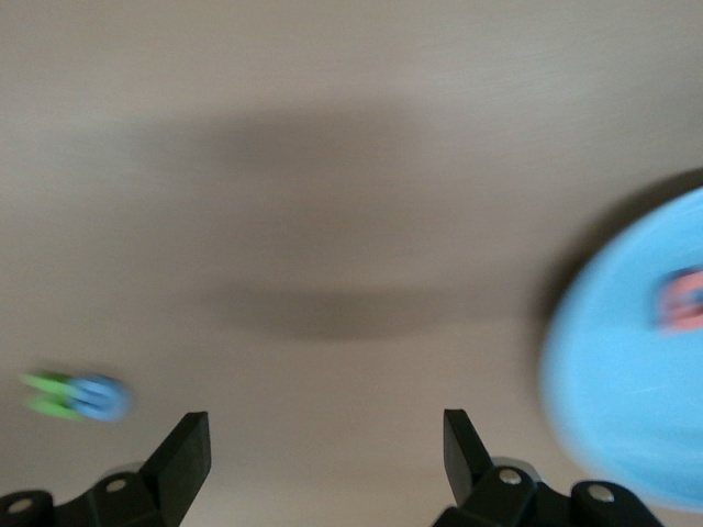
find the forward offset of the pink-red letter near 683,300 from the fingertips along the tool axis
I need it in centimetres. 6.4 centimetres.
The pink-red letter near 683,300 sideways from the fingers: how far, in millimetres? It's 188 millimetres to the right.
